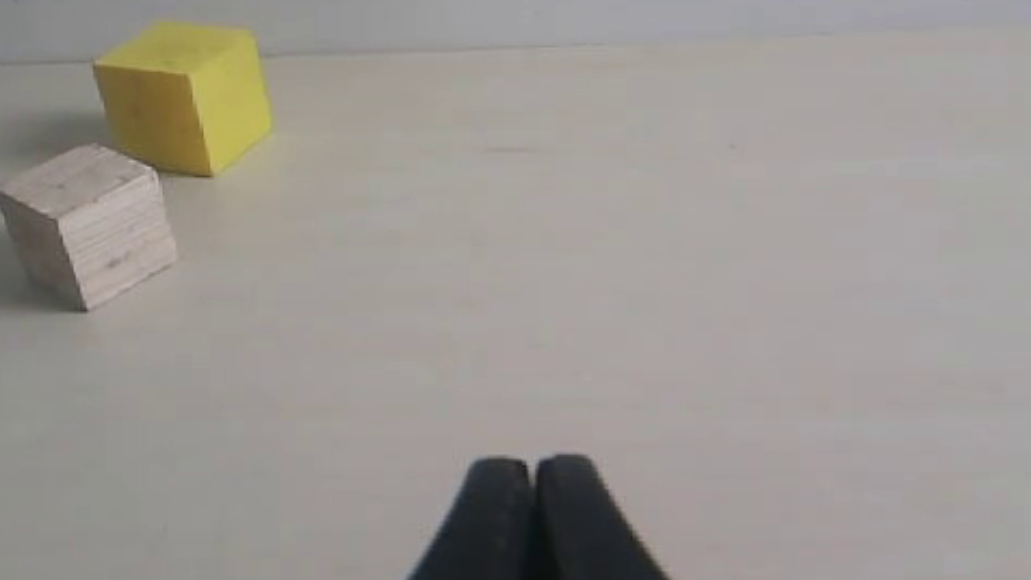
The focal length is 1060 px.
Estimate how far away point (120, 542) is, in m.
0.361
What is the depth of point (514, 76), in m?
0.655
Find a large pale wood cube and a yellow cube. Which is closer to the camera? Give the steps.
Large pale wood cube: pixel (85, 215), depth ≈ 45.6 cm
Yellow cube: pixel (183, 87), depth ≈ 54.3 cm
Depths: 45.6 < 54.3
Closer: large pale wood cube
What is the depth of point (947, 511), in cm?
35.0
